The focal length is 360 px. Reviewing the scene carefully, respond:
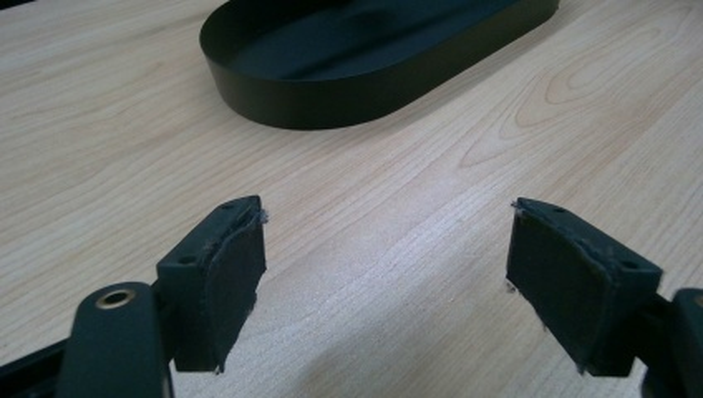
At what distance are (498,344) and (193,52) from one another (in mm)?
281

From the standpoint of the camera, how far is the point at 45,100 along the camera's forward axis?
24.4 centimetres

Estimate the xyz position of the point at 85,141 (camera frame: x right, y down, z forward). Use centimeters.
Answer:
(-15.8, -3.4, 21.1)

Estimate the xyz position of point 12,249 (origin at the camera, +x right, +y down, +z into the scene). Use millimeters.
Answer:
(-154, 23, 162)

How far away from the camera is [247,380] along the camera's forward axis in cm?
12.0

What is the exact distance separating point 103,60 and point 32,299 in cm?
20.7

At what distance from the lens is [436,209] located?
161mm

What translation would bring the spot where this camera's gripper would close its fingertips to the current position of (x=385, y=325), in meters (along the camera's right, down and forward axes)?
(0.003, 0.038, 0.016)

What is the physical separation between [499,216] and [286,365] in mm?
106

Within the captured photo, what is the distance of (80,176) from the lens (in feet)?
0.629

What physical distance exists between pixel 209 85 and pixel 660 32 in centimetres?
31.0

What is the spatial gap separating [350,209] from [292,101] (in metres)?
0.069

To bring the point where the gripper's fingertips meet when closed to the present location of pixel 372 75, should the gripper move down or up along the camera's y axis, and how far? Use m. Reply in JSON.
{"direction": "up", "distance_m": 0.072}

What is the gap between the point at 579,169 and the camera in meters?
0.170

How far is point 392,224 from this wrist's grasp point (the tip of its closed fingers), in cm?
4.5

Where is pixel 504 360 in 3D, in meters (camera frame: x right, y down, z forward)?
(0.051, 0.054, 0.119)

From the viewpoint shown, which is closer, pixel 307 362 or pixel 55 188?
pixel 307 362

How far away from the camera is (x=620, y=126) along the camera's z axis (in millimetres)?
188

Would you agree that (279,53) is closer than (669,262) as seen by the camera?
No

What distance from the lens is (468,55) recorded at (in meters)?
0.224

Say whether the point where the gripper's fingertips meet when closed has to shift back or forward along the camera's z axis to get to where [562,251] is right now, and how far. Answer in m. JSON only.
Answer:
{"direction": "back", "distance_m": 0.036}

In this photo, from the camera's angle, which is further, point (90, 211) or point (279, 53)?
point (279, 53)

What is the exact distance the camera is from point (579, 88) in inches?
8.31

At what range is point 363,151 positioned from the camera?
0.189 metres

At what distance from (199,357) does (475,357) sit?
0.090 m

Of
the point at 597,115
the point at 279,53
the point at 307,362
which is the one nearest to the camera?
the point at 307,362

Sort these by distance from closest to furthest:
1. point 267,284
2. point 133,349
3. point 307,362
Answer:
1. point 133,349
2. point 307,362
3. point 267,284
